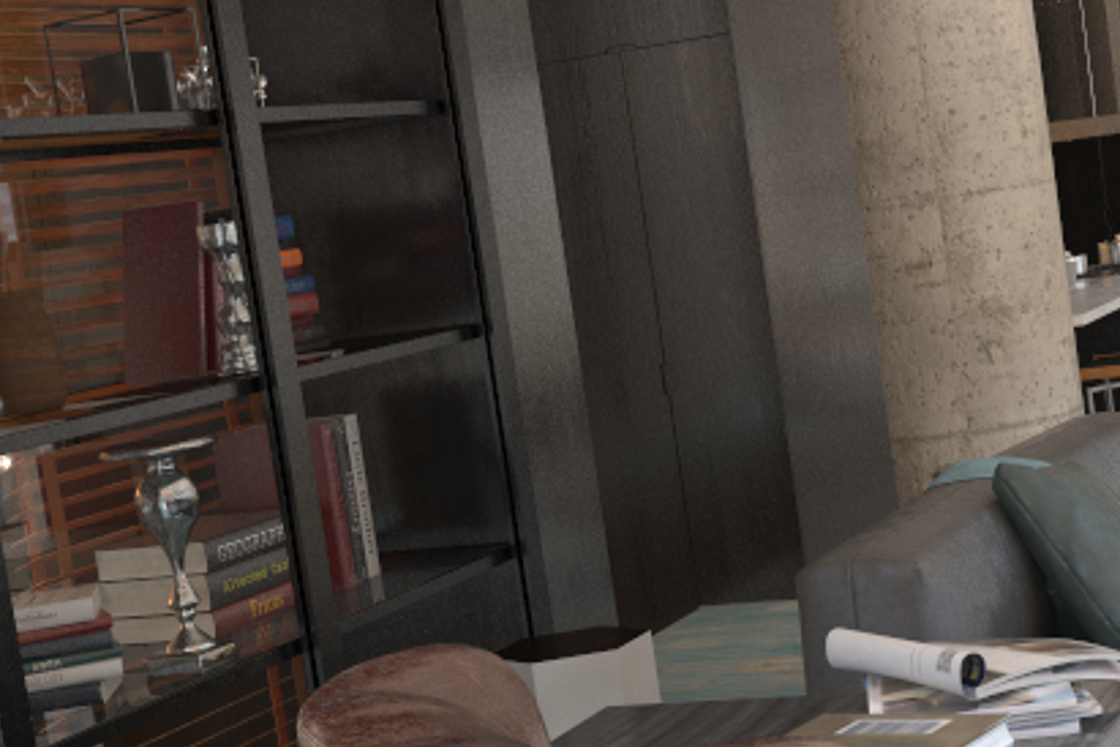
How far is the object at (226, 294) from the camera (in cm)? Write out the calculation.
Edges: (220, 216), (241, 375)
Real size ≈ 31.9 cm
Size in pixels = sqrt((241 - 220)^2 + (375 - 216)^2) = 160 px
Focal length ≈ 2420 px
Distance from the camera = focal length * real size / size in pixels = 2420 * 31.9 / 160 = 482.5 cm
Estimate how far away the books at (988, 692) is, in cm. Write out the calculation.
Edges: (864, 692), (1064, 675)
Real size ≈ 25.7 cm
Size in pixels = sqrt((1064 - 864)^2 + (692 - 675)^2) = 201 px
Distance from the camera = focal length * real size / size in pixels = 2420 * 25.7 / 201 = 309.4 cm
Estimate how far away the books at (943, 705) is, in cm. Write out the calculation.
Edges: (868, 698), (1101, 705)
Real size ≈ 30.0 cm
Size in pixels = sqrt((1101 - 868)^2 + (705 - 698)^2) = 233 px
Distance from the camera = focal length * real size / size in pixels = 2420 * 30.0 / 233 = 311.6 cm
